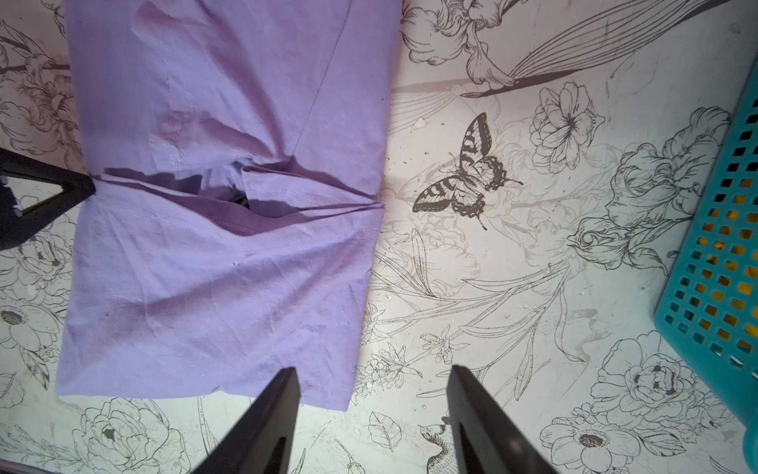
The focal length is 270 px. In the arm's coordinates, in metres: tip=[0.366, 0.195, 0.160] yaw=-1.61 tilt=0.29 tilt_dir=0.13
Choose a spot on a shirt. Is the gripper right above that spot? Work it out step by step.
Shirt: pixel (225, 266)
Where the gripper would land: (383, 261)
Error right in the picture ~ -0.130 m
Error up in the picture ~ 0.002 m
Picture right, in the arm's axes = (cos(yaw), sin(yaw)) = (cos(-1.61), sin(-1.61)) = (-0.039, -0.999)
Picture up, in the arm's axes = (-sin(yaw), cos(yaw)) = (0.999, -0.039)
Move = error right * picture right + error up * picture up = -0.130 * (-0.039, -0.999) + 0.002 * (0.999, -0.039) = (0.007, 0.130) m
Goal = tip + move = (0.366, 0.195) + (0.007, 0.130) = (0.373, 0.325) m
Length of the move = sqrt(0.007**2 + 0.130**2) = 0.130 m
Lined up (within 0.02 m)? 0.130 >= 0.02, so no
